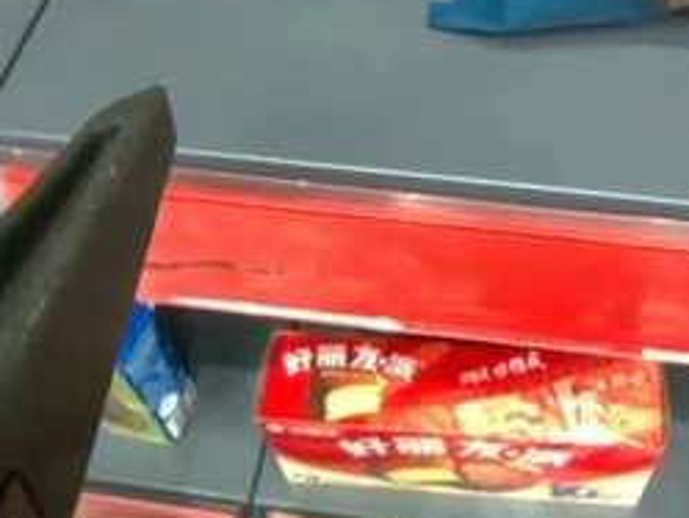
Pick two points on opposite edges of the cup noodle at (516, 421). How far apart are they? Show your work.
Real span ~ 23.7 cm
Edges: (260, 404), (666, 432)
Apparent span = sqrt((666 - 260)**2 + (432 - 404)**2) = 407 px
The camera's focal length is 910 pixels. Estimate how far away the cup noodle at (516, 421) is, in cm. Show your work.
Depth = focal length * real span / apparent span = 910 * 23.7 / 407 = 53.0 cm
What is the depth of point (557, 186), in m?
0.255
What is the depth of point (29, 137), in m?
0.271
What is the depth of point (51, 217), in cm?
9.7
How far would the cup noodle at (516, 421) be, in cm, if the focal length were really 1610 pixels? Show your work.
Depth = focal length * real span / apparent span = 1610 * 23.7 / 407 = 93.8 cm
